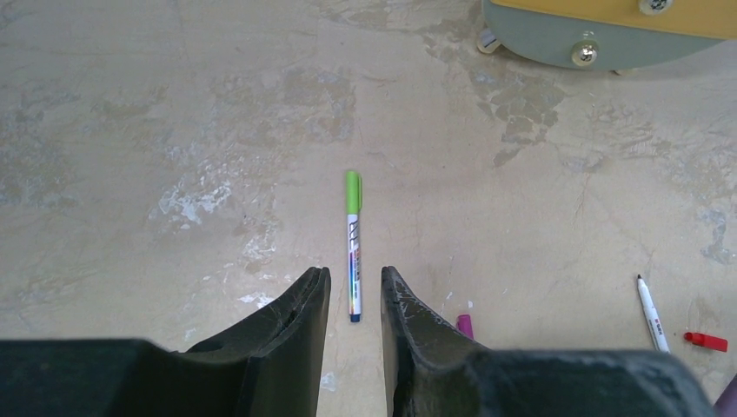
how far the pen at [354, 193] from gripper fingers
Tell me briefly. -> The fingertips are 21.5 cm from the pen at [354, 193].
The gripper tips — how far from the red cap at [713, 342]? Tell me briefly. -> My estimate: 40.9 cm.
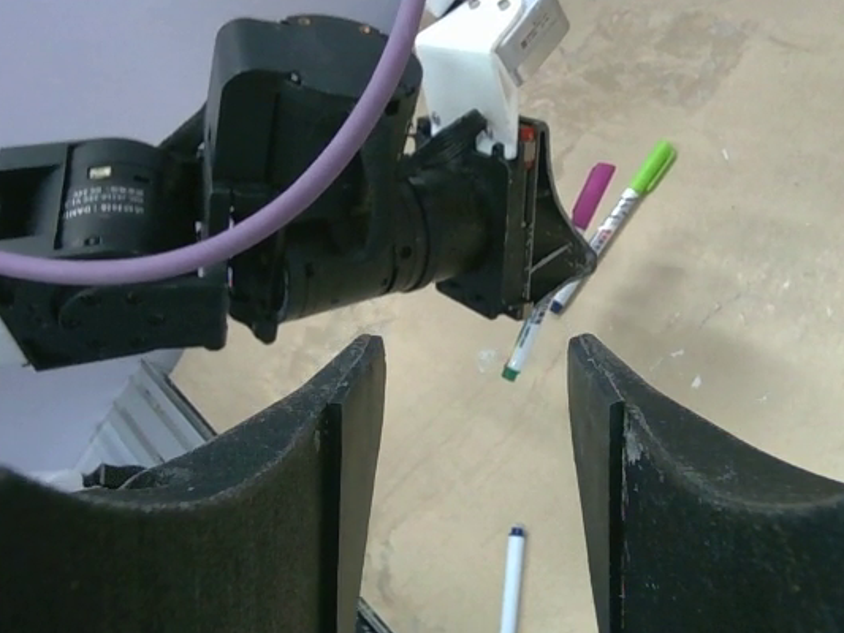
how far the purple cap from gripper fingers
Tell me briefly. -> The fingertips are 26.5 cm from the purple cap.
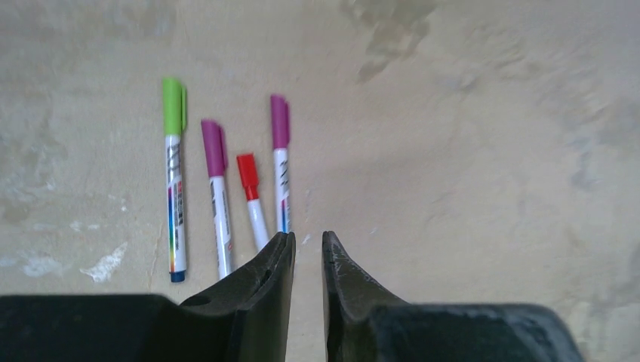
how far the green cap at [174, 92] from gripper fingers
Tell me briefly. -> The fingertips are 15.4 cm from the green cap at [174, 92].
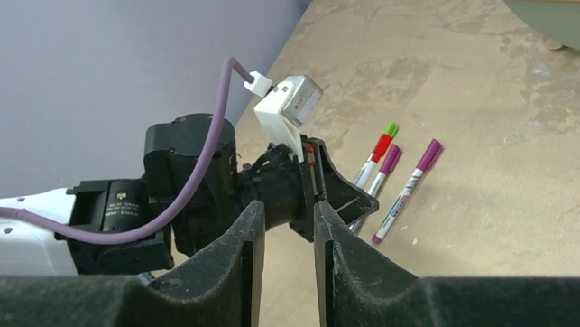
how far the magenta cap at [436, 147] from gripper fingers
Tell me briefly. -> The fingertips are 35.1 cm from the magenta cap at [436, 147].
